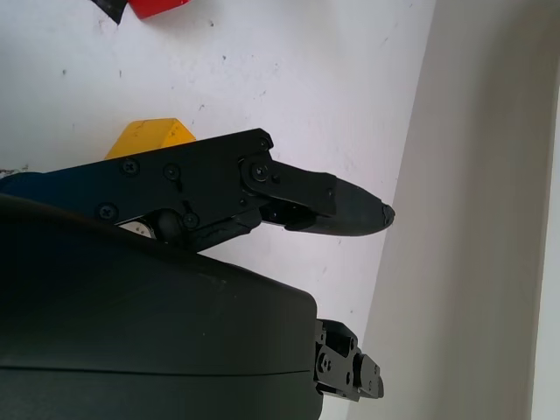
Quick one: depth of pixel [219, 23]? 0.272 metres.
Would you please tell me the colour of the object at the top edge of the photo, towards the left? The object is red, with something black beside it.
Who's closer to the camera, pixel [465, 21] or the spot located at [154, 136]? The spot located at [154, 136].
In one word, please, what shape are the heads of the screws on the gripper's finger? Round
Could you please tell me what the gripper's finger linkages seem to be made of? Black metal, with screws
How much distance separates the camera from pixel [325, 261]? 0.475 metres.
